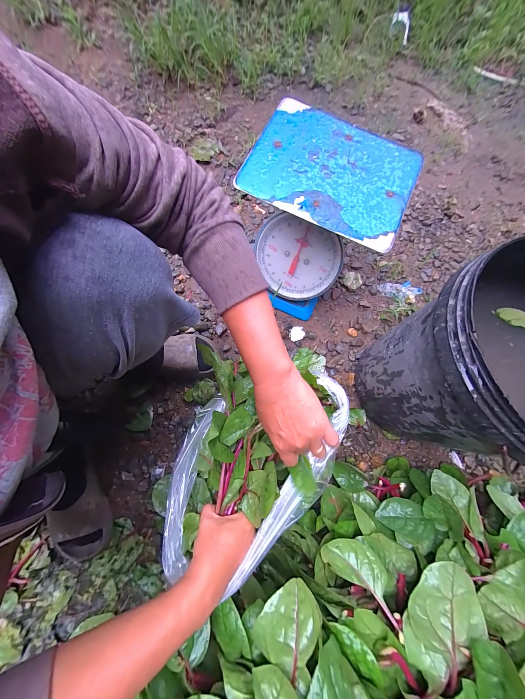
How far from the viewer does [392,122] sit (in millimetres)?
813

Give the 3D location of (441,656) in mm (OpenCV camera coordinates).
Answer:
(244, 418, 317)

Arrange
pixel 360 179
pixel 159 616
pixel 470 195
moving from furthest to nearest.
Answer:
1. pixel 470 195
2. pixel 360 179
3. pixel 159 616

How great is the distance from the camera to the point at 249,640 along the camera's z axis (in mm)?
310

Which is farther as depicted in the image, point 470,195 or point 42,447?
point 470,195

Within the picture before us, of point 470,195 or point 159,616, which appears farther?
point 470,195

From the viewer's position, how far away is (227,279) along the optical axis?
0.254 m

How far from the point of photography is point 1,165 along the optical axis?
0.118 meters

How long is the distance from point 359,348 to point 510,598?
0.501 meters

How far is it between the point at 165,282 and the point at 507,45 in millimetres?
1628

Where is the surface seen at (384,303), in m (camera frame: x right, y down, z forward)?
(0.350, -0.131, 0.670)

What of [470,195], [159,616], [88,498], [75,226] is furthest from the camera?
[470,195]

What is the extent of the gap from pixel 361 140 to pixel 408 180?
11.7 centimetres

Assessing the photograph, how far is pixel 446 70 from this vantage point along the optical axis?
2.887ft

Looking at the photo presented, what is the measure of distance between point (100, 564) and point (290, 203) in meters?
0.825

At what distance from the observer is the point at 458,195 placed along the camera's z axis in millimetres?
774

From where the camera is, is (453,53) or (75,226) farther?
(453,53)

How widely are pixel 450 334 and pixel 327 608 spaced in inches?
16.91

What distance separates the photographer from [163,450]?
1.827 ft

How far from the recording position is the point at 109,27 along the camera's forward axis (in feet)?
3.296

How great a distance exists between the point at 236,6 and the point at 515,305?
1740 millimetres

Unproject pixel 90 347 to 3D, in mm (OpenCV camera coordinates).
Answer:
(-153, -2, 207)

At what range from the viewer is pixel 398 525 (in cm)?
43.2
